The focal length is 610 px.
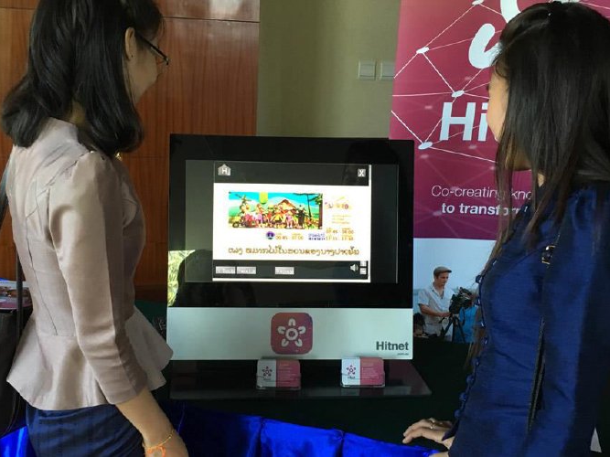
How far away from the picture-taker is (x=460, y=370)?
55.9 inches

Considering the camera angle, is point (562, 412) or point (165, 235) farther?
point (165, 235)

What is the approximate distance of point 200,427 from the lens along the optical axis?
1199 mm

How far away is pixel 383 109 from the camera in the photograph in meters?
3.56

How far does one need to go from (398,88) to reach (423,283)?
2.22 ft

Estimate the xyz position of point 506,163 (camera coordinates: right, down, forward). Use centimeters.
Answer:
(31, -10, 93)

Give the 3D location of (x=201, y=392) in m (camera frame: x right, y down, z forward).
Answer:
(-0.21, 0.34, 1.24)

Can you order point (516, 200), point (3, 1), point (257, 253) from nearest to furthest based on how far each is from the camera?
point (257, 253)
point (516, 200)
point (3, 1)

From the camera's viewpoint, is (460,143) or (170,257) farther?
(460,143)

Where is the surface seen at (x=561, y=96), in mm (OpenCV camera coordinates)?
(349, -180, 827)

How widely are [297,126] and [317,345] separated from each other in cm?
241

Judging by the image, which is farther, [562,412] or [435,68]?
[435,68]

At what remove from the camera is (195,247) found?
1.31m

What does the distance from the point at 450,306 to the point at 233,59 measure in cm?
150

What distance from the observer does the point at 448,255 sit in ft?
6.75

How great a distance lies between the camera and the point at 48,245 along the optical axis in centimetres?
86

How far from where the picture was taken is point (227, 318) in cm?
131

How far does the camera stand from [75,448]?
920mm

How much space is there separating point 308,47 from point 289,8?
0.79ft

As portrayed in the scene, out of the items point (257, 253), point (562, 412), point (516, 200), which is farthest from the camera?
point (516, 200)

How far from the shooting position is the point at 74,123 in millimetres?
907

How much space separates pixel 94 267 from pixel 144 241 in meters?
0.15

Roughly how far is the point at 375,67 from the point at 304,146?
2.35 m
